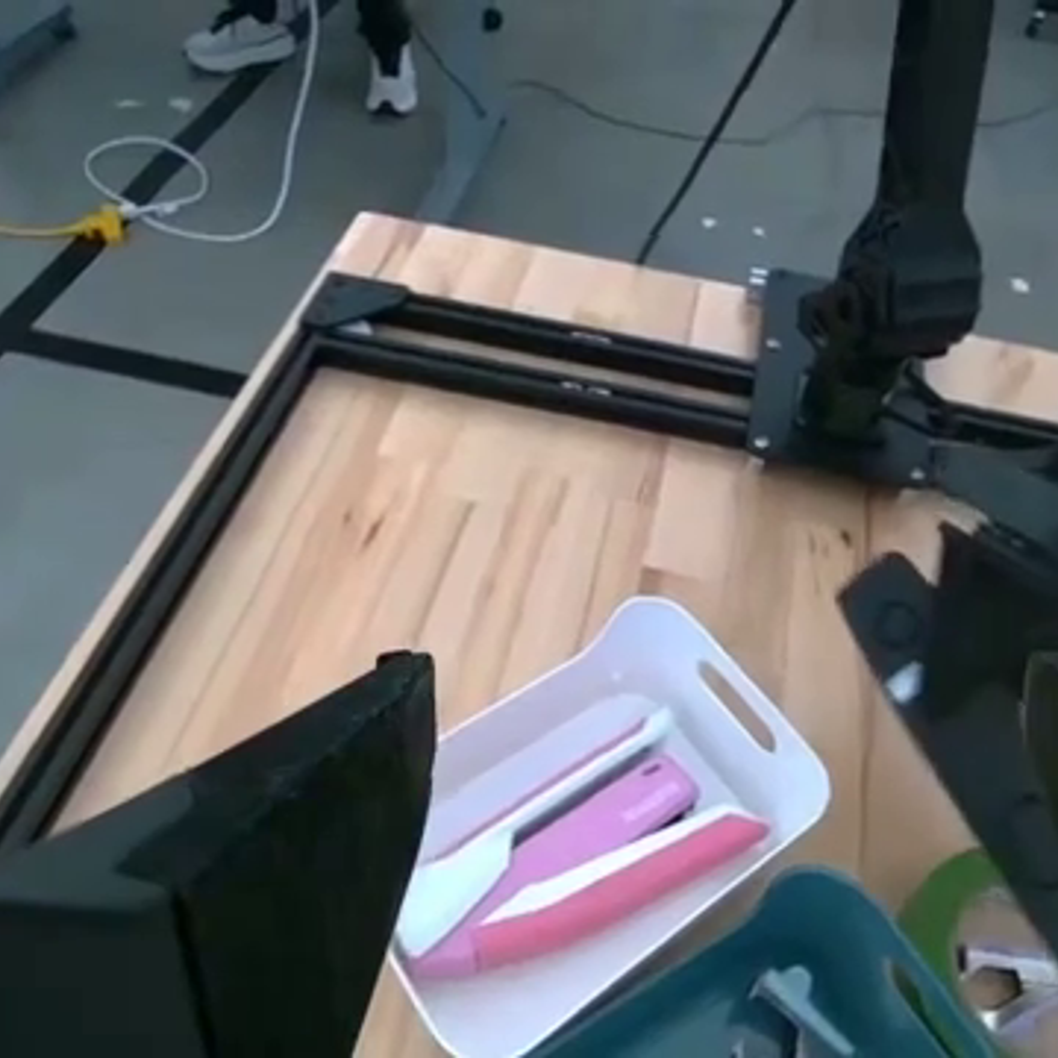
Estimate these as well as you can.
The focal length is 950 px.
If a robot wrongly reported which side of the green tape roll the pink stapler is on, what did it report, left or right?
right
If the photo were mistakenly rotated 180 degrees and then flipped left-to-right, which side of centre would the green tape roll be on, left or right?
right
